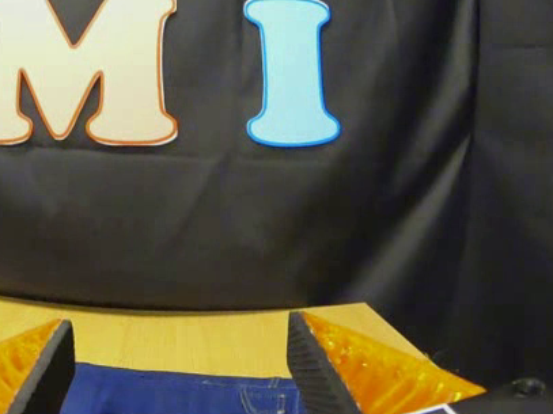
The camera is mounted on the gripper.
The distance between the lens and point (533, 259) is 79.3 cm.
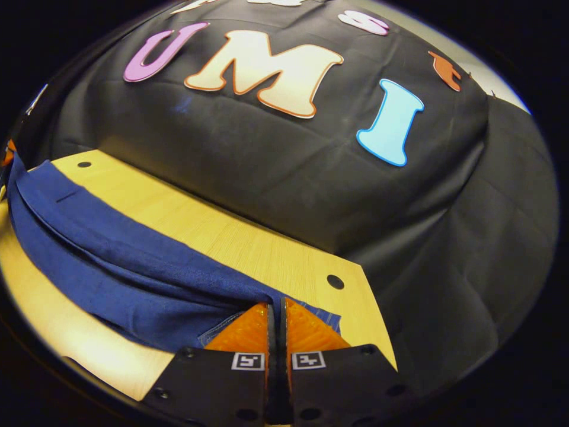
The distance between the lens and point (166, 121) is 39.4 cm.
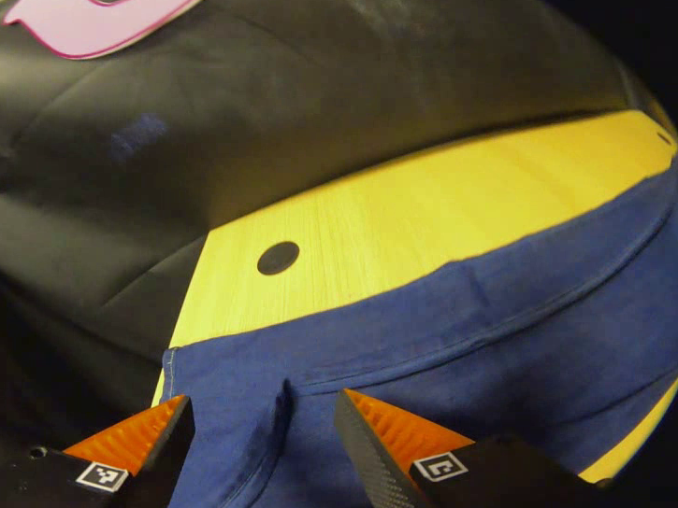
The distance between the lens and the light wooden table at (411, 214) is 32.6 cm.
